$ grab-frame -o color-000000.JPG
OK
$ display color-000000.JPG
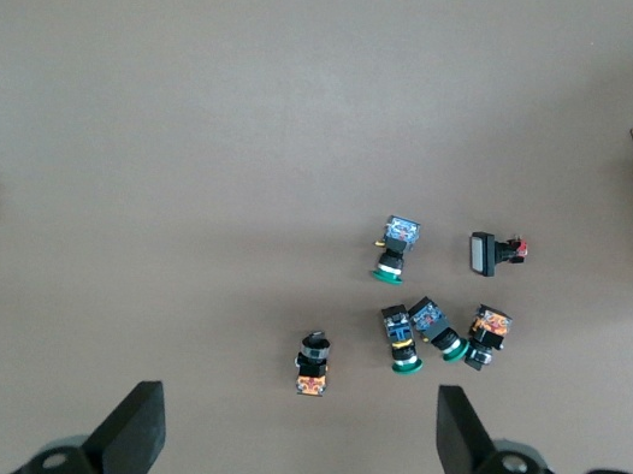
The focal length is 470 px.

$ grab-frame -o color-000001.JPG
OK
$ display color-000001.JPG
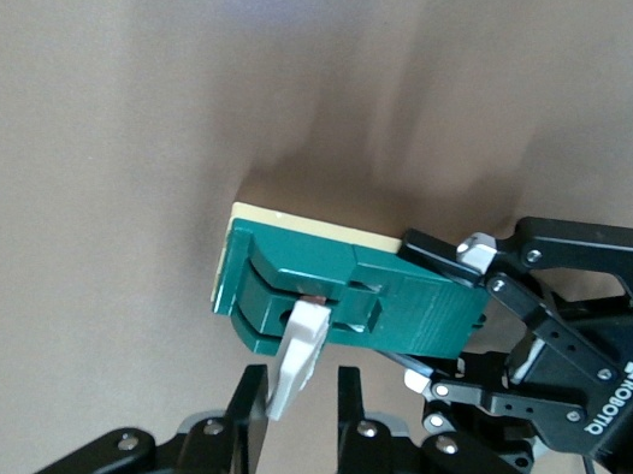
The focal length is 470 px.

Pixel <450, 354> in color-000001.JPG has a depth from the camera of 8.5 inches.
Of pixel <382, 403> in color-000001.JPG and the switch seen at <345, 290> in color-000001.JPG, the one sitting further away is pixel <382, 403> in color-000001.JPG.
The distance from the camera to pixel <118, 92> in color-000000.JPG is 22.0 inches.
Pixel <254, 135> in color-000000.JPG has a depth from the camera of 22.0 inches.
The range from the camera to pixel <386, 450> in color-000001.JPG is 4.4 inches.
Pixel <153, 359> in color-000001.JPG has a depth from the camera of 9.4 inches.
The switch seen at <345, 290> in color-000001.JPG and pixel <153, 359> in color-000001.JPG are 4.4 inches apart.
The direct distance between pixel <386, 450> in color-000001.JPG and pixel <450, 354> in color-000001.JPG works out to 4.5 inches.
